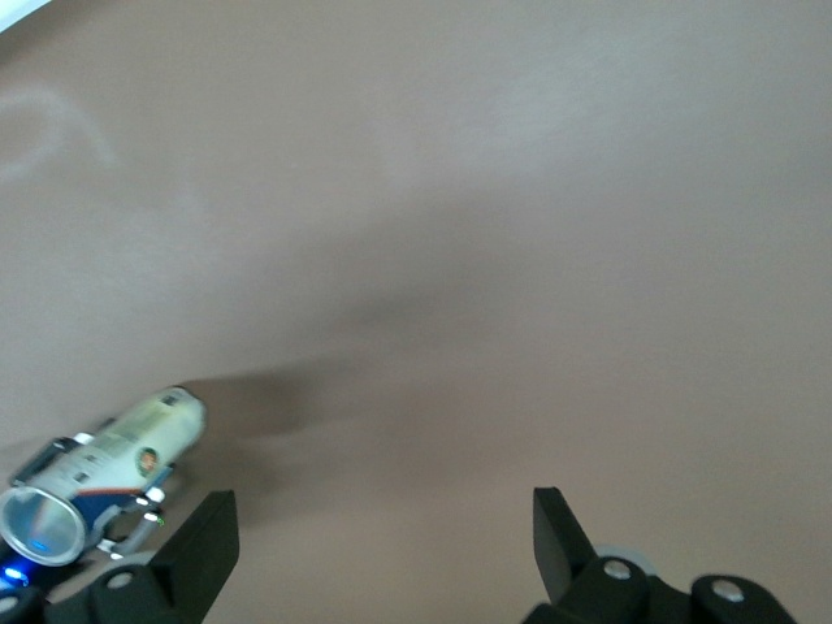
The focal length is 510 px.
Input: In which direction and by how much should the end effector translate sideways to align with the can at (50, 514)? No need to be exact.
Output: My estimate is 0.29 m to the left.
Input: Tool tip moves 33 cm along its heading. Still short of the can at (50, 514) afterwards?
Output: no
